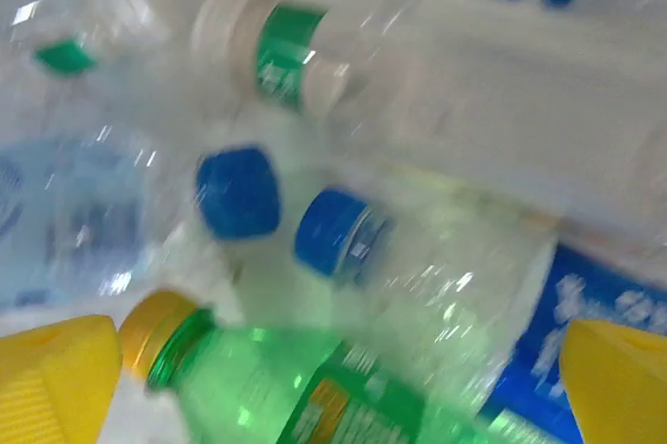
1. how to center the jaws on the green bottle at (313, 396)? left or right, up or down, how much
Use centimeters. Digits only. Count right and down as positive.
[-1, 4]
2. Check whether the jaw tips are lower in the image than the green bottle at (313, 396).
no
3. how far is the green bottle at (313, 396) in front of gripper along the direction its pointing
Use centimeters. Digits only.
2
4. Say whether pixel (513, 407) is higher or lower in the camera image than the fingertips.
lower
